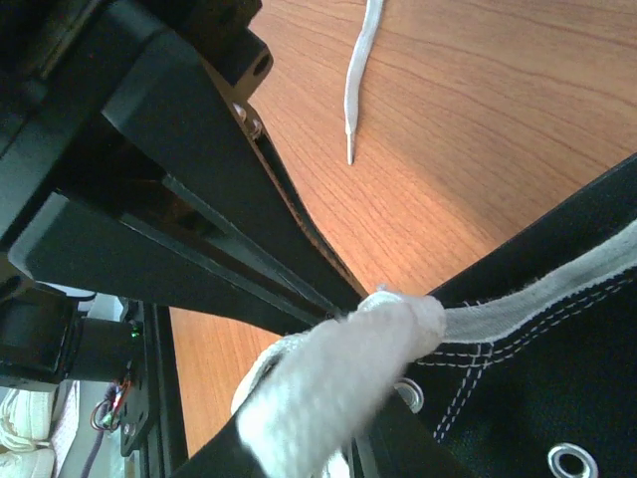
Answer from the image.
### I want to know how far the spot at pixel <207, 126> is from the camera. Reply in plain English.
Measured from the camera, the spot at pixel <207, 126> is 2.9 inches away.

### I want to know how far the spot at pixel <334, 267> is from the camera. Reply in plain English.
Measured from the camera, the spot at pixel <334, 267> is 3.6 inches away.

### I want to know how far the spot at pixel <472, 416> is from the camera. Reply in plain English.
Measured from the camera, the spot at pixel <472, 416> is 3.9 inches away.

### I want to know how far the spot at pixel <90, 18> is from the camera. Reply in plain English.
Measured from the camera, the spot at pixel <90, 18> is 2.7 inches away.

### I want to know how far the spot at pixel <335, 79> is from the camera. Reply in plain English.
Measured from the camera, the spot at pixel <335, 79> is 10.7 inches away.

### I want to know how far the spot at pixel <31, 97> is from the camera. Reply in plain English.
Measured from the camera, the spot at pixel <31, 97> is 2.7 inches away.

